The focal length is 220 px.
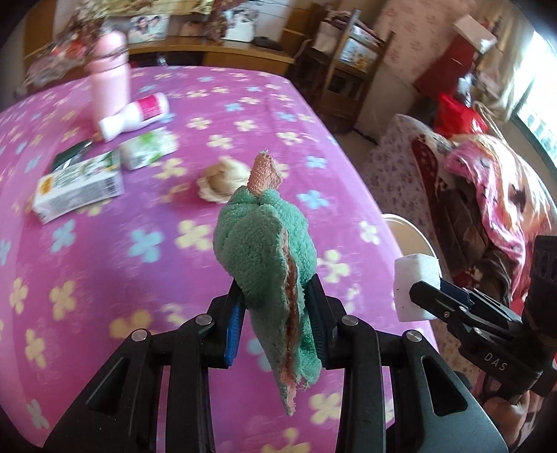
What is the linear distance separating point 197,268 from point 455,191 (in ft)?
2.492

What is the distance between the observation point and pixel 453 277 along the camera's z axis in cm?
54.1

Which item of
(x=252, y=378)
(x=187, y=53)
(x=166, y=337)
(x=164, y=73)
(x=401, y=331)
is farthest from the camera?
(x=187, y=53)

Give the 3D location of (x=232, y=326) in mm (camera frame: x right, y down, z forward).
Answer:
(-18, 39, 77)

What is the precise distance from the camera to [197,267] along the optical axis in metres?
0.195

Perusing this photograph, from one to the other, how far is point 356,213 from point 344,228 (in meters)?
0.045

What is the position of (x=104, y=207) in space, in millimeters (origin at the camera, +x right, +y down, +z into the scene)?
(-200, -22, 191)

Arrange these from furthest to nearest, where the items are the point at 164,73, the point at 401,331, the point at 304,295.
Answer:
1. the point at 164,73
2. the point at 401,331
3. the point at 304,295

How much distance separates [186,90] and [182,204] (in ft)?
1.094

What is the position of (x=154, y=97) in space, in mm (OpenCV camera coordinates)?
(-193, -202, 256)

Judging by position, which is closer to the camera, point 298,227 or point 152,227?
point 298,227

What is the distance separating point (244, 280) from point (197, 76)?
0.581 meters

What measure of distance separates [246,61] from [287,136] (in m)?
1.081

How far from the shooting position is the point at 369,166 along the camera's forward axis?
99.5 centimetres

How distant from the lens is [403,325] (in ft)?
0.746

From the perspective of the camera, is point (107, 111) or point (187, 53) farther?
point (187, 53)

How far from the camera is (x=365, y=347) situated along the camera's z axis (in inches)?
2.40

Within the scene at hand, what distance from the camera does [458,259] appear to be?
0.525 metres

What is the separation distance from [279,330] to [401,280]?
12.8 centimetres

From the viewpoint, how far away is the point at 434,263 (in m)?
0.154

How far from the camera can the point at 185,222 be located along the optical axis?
217mm

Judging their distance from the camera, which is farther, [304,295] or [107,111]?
[107,111]

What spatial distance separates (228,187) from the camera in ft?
0.730
